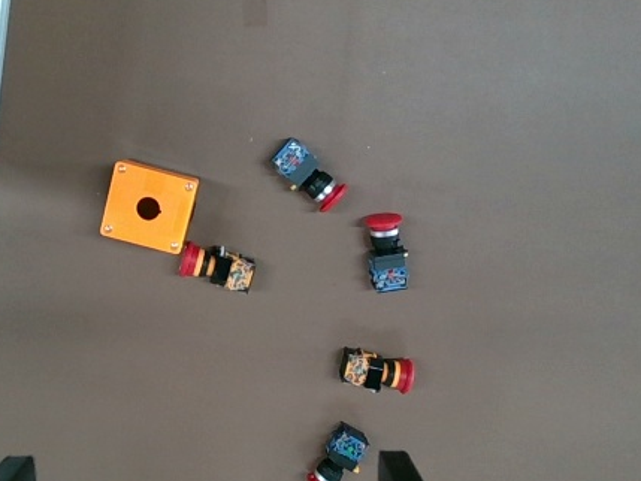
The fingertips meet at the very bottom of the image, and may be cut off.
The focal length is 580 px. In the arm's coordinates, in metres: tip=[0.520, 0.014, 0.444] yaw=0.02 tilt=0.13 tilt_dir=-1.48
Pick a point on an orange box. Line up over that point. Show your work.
Orange box: pixel (150, 202)
Where the gripper would land: (232, 214)
Error right in the picture ≈ -0.077 m
Error up in the picture ≈ 0.023 m
Picture right, in the arm's axes = (cos(yaw), sin(yaw)) = (cos(0.02), sin(0.02)) = (1.000, 0.020)
Picture up, in the arm's axes = (-sin(yaw), cos(yaw)) = (-0.020, 1.000)
Move = error right × picture right + error up × picture up = -0.077 × (1.000, 0.020) + 0.023 × (-0.020, 1.000) = (-0.077, 0.021) m
Target = tip + move = (0.520, 0.014) + (-0.077, 0.021) = (0.443, 0.035) m
Length of the move = √((-0.077)² + 0.021²) = 0.080 m
Lined up before the move (within 0.02 m)? 0.080 ≥ 0.02, so no
